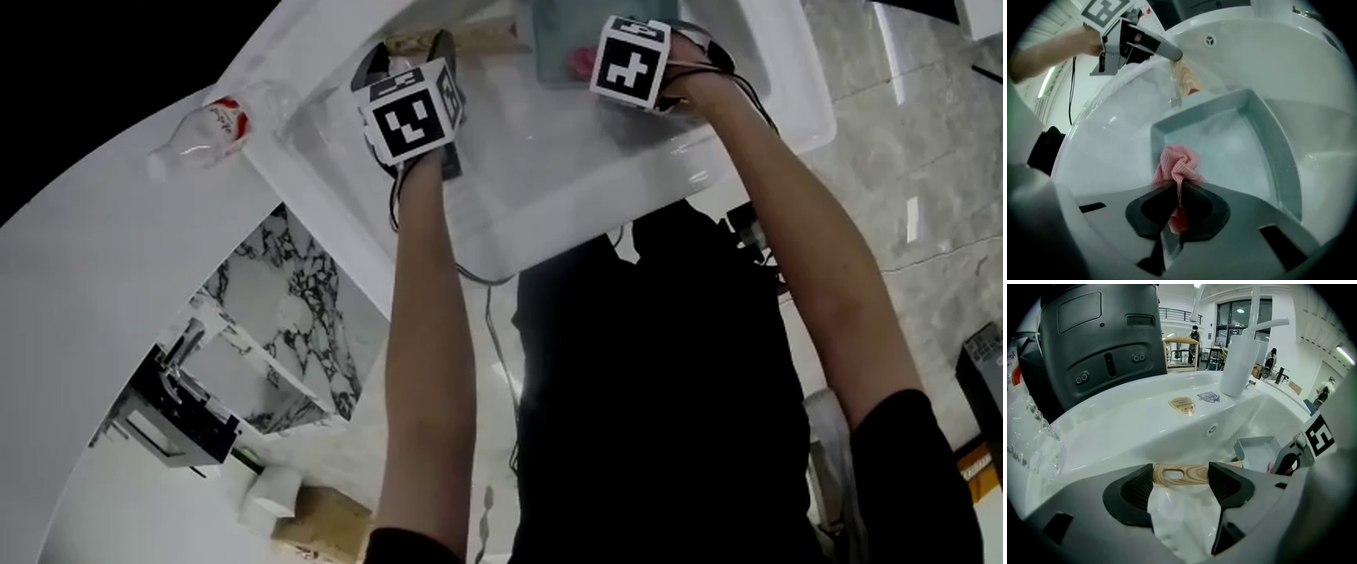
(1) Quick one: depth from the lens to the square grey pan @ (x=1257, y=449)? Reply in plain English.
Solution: Seen from the camera, the square grey pan @ (x=1257, y=449) lies at a depth of 19.6 cm.
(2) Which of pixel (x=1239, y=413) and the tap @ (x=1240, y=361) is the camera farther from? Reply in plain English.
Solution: Out of pixel (x=1239, y=413) and the tap @ (x=1240, y=361), the one further from the camera is pixel (x=1239, y=413).
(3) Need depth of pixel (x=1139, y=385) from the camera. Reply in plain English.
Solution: The distance between the lens and pixel (x=1139, y=385) is 11.6 cm.
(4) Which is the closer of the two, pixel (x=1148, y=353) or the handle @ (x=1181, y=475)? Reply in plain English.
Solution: The nearer to the camera, of pixel (x=1148, y=353) and the handle @ (x=1181, y=475), is the handle @ (x=1181, y=475).
